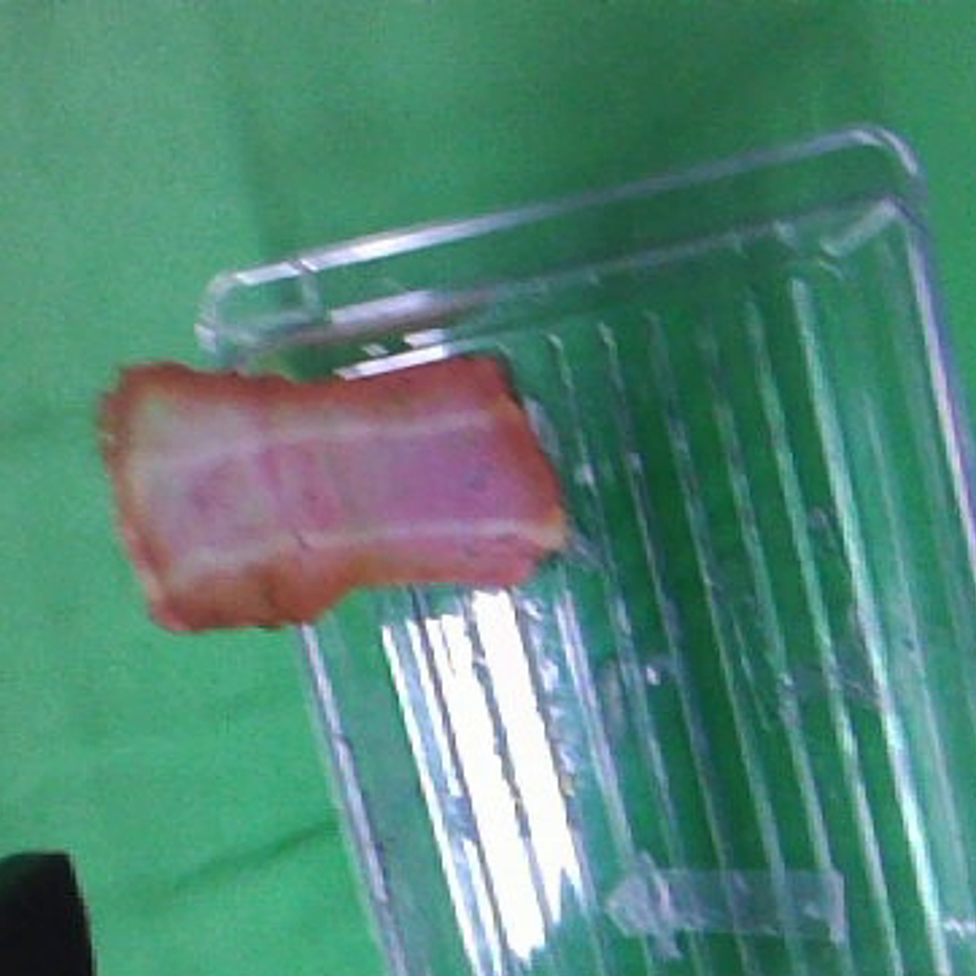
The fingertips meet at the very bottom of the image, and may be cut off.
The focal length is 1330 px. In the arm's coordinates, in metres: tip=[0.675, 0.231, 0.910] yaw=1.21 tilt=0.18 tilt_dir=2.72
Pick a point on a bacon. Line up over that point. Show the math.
Bacon: pixel (276, 497)
Spot straight below the gripper: (595, 585)
Error right in the picture ~ -0.060 m
Error up in the picture ~ 0.023 m
Picture right, in the arm's axes = (cos(yaw), sin(yaw)) = (cos(1.21), sin(1.21)) = (0.353, 0.936)
Picture up, in the arm's axes = (-sin(yaw), cos(yaw)) = (-0.936, 0.353)
Move = error right * picture right + error up * picture up = -0.060 * (0.353, 0.936) + 0.023 * (-0.936, 0.353) = (-0.043, -0.048) m
New position = tip + move = (0.675, 0.231) + (-0.043, -0.048) = (0.632, 0.183) m
Distance to move = sqrt((-0.043)**2 + (-0.048)**2) = 0.064 m
Lined up to begin with (within 0.02 m)? 0.064 >= 0.02, so no
